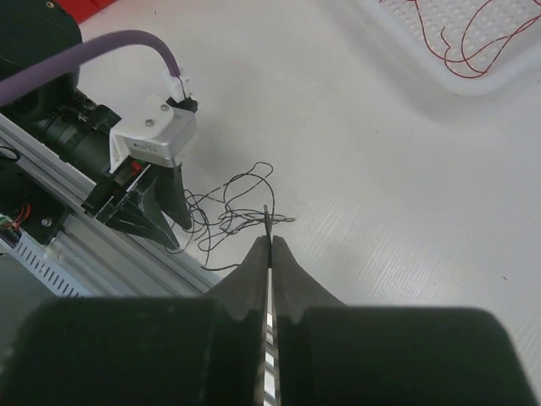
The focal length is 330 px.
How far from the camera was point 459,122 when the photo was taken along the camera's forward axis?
1.260 ft

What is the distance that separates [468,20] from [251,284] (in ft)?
1.474

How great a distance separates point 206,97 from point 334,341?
477mm

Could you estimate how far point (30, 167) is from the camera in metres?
0.529

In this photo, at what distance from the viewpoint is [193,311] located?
3.4cm

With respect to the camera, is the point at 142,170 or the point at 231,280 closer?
the point at 231,280

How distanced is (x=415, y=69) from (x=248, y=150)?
0.232 meters

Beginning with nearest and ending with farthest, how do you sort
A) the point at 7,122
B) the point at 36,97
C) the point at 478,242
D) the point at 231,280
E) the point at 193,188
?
the point at 231,280, the point at 36,97, the point at 478,242, the point at 193,188, the point at 7,122

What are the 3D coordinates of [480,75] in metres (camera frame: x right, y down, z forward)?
(0.237, -0.144, 0.371)

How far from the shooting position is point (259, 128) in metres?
0.443

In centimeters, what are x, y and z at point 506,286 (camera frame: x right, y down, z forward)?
(25.4, 9.0, 35.0)

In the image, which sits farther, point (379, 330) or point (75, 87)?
point (75, 87)

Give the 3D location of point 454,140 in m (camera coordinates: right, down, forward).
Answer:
(0.214, -0.073, 0.383)

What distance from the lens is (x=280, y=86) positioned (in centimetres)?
44.4

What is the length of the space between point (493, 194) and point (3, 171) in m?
0.656

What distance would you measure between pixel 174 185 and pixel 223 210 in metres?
0.110

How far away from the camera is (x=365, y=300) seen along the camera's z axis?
1.255ft

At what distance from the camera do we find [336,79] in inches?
16.81

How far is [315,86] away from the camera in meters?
0.433

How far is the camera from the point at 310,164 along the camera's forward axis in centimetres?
42.0

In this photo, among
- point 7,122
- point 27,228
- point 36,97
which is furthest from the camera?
point 7,122

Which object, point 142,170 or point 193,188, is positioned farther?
point 193,188

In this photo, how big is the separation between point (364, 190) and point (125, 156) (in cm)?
26.8
